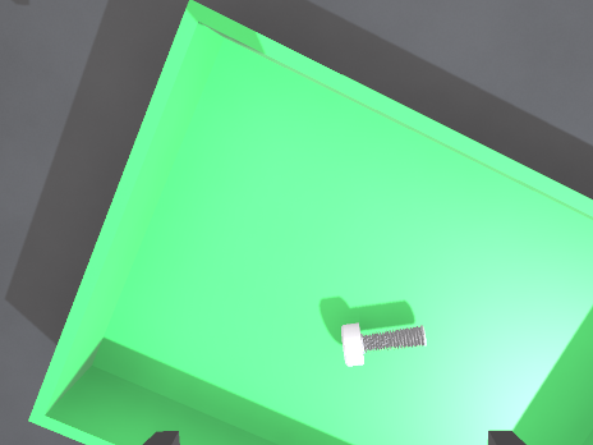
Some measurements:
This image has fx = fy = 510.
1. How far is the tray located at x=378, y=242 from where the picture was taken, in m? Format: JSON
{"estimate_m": 0.235}
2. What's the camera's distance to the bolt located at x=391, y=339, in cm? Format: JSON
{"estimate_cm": 23.0}
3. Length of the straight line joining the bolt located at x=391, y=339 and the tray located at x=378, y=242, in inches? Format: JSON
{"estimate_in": 1.7}
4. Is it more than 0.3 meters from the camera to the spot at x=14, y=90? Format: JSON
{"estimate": false}
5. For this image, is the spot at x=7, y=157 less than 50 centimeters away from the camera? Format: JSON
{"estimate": true}
